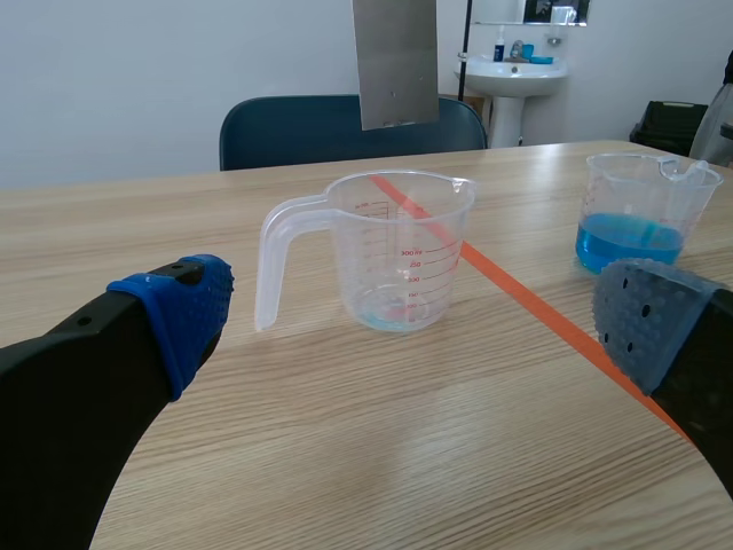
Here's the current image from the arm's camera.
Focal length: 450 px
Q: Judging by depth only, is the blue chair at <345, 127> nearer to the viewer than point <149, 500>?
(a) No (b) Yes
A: a
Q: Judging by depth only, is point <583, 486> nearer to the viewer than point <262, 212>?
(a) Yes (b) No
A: a
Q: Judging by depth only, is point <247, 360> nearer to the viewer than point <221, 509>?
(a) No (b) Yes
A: a
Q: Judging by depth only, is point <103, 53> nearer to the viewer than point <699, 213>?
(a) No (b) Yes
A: a
